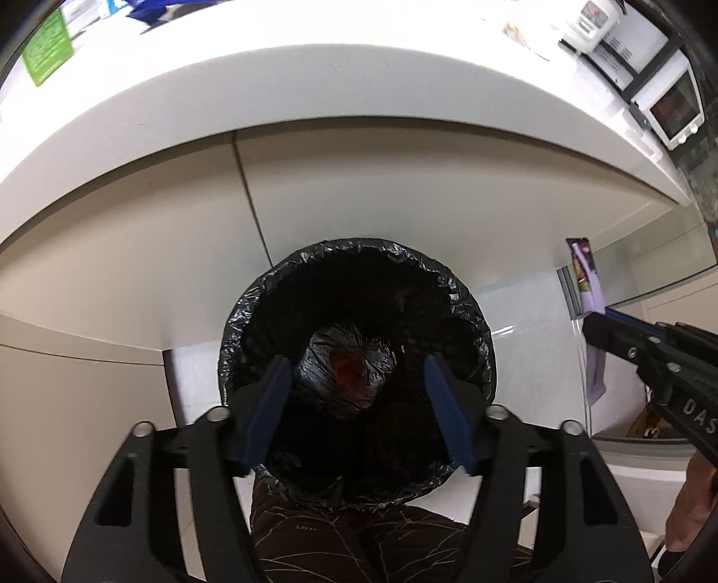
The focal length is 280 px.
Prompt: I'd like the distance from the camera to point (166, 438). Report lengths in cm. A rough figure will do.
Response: 6 cm

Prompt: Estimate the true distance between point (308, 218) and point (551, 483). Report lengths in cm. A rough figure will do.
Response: 23 cm

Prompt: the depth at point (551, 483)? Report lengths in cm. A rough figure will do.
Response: 5 cm

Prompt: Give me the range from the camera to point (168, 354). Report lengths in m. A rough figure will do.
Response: 0.74 m

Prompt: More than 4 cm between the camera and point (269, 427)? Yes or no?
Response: yes

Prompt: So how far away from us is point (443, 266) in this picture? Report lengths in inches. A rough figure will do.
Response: 11 in

